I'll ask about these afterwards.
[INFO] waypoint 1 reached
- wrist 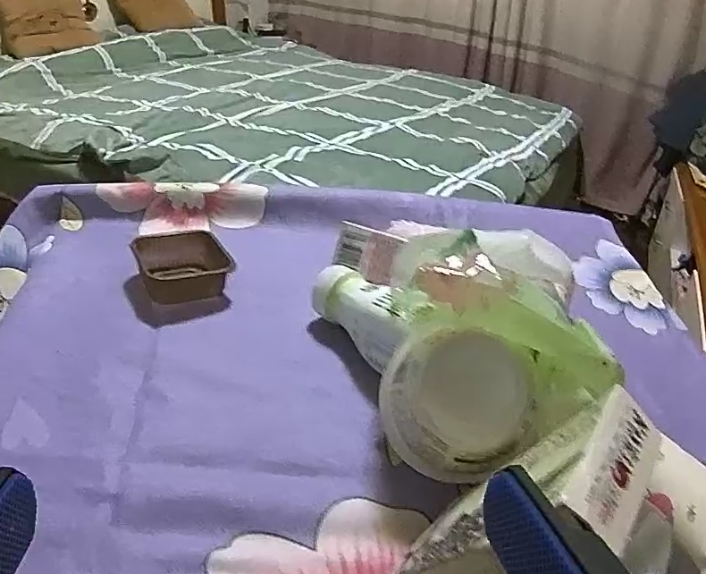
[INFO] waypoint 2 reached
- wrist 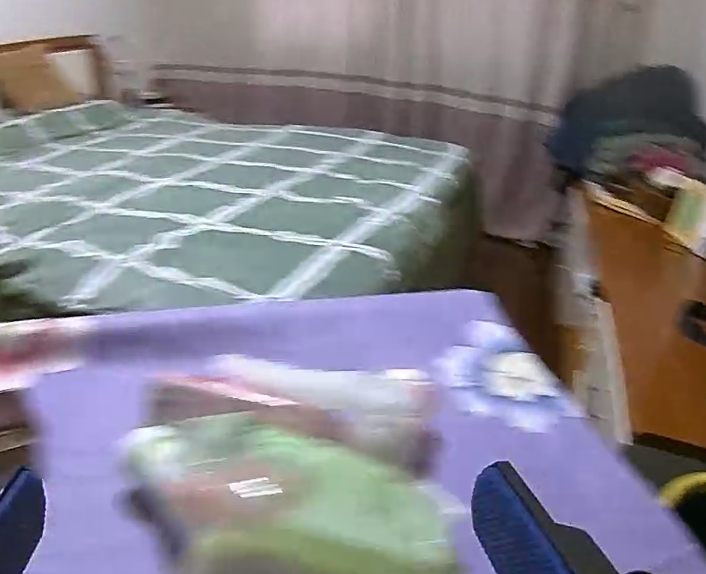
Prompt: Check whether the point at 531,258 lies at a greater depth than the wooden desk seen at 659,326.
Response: yes

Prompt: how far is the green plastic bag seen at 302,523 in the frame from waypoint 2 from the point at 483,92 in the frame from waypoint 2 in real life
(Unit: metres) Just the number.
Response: 2.98

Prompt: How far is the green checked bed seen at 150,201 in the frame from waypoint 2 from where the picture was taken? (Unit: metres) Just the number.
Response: 1.38

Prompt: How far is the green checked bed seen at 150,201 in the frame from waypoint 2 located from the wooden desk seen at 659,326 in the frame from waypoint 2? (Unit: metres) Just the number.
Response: 1.27

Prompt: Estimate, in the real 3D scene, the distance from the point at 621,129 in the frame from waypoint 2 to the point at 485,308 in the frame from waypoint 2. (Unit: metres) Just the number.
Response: 2.01

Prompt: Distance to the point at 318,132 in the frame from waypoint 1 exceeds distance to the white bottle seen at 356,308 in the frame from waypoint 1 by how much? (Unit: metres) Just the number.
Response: 1.03

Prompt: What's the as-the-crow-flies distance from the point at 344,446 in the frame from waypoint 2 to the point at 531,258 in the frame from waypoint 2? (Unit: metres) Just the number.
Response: 2.72

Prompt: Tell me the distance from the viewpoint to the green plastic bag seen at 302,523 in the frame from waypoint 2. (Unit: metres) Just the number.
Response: 0.19

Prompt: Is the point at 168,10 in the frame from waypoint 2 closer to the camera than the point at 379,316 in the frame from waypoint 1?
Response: no

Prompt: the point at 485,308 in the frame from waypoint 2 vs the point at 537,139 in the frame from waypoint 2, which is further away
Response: point at 537,139 in the frame from waypoint 2

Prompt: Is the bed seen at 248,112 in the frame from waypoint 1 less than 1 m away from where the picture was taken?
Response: no

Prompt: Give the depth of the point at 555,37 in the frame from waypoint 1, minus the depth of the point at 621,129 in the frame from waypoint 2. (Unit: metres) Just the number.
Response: 0.58

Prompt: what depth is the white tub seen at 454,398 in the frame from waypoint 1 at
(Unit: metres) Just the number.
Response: 0.26

